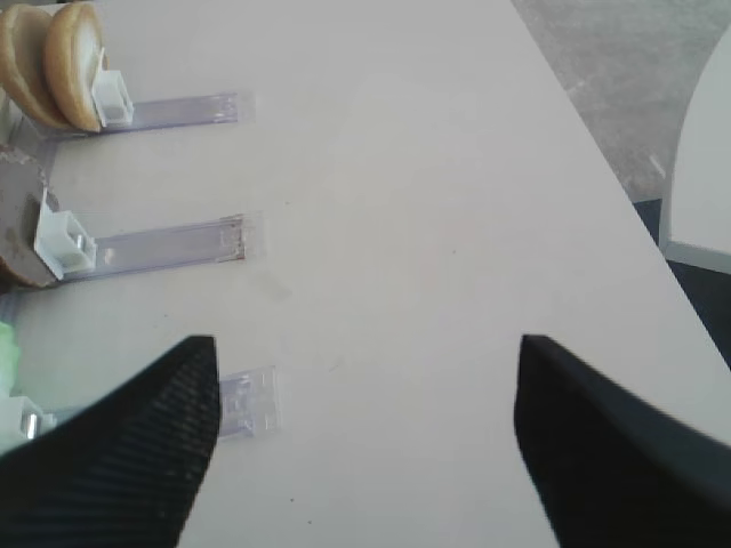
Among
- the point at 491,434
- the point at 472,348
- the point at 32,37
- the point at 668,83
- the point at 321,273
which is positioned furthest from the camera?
the point at 668,83

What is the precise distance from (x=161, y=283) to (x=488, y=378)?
222 mm

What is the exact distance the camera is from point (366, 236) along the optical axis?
1.312ft

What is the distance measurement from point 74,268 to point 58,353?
5.9 cm

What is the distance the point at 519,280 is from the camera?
0.377 m

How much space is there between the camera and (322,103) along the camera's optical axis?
0.488 meters

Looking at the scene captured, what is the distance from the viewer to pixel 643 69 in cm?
176.7

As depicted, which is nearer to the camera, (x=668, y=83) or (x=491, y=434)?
(x=491, y=434)

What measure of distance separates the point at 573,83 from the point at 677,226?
1.382 metres

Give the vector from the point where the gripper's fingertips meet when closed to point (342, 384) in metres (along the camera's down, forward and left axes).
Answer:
(0.052, 0.210, 0.015)

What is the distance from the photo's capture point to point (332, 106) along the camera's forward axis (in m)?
0.486

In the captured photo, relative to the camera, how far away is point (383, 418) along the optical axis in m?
0.320

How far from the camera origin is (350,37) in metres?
0.549

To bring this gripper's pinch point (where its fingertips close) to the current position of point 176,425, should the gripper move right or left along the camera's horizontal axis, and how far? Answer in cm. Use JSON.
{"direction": "left", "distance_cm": 3.3}

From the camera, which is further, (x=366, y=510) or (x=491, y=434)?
(x=491, y=434)

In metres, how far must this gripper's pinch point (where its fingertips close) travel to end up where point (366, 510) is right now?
0.200

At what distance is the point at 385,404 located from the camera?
0.325m

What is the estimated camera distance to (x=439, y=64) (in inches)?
20.55

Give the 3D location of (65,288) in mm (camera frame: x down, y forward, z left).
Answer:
(22, 375, 202)

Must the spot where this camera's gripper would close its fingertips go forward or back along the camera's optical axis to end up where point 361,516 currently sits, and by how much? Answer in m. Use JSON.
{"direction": "forward", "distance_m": 0.167}

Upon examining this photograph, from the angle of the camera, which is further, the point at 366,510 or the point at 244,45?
the point at 244,45

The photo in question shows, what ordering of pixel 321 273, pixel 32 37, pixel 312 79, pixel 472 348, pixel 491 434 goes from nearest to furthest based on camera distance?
pixel 491 434, pixel 472 348, pixel 321 273, pixel 32 37, pixel 312 79

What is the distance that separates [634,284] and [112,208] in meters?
0.375

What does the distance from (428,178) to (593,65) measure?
159.0cm

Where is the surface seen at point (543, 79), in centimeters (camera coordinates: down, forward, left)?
(-16.0, 50.8, -15.8)

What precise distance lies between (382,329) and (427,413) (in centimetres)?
6.1

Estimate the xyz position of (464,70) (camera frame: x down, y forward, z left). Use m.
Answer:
(-0.171, 0.516, -0.088)
